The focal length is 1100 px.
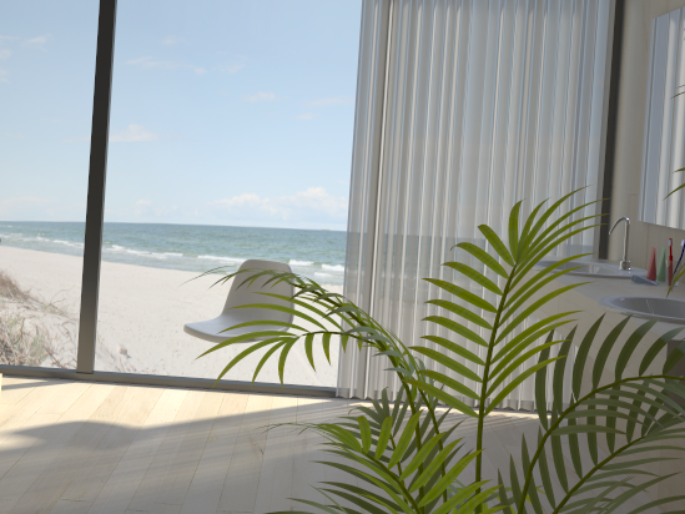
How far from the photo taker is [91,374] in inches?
212

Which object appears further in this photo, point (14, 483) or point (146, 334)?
point (146, 334)

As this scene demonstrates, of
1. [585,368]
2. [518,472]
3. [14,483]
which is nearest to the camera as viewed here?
[14,483]

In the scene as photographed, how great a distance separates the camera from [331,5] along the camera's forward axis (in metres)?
15.3

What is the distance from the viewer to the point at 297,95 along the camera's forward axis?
50.8ft

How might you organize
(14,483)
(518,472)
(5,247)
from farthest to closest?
(5,247) > (518,472) > (14,483)

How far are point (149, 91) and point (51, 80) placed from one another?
52.9 inches

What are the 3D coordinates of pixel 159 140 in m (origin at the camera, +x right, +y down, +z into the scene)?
(-2.58, -1.64, 15.39)

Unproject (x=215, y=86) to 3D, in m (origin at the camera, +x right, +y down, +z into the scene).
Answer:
(-1.80, -2.40, 15.41)

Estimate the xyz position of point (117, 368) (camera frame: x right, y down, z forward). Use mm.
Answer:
(-3165, 1566, 15606)

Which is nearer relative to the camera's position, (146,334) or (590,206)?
(590,206)

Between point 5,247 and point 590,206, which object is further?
point 5,247

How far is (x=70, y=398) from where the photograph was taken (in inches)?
197

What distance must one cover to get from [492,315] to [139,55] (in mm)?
10971

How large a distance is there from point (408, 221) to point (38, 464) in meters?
2.12

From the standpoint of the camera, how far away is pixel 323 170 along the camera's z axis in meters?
15.6

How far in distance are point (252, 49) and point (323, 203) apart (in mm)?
2409

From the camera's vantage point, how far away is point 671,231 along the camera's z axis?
446cm

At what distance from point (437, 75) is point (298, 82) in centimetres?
1044

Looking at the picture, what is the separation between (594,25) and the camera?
5.17 metres

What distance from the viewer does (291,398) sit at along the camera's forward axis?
536cm

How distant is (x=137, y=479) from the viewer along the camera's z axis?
3.91 m

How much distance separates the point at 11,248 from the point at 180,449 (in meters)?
11.4
